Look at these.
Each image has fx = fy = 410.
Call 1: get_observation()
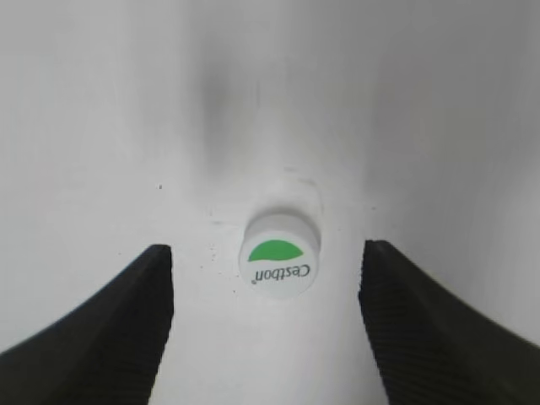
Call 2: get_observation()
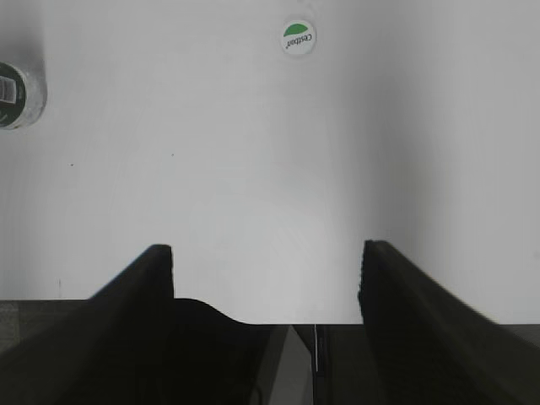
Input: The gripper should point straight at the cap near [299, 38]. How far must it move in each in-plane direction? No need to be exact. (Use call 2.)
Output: Right by 32mm, up by 42mm.
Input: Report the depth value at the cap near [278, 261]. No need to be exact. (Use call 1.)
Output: 156mm.
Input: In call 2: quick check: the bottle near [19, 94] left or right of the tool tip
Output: Left.
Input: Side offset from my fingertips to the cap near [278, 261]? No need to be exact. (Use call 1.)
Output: Right by 5mm.
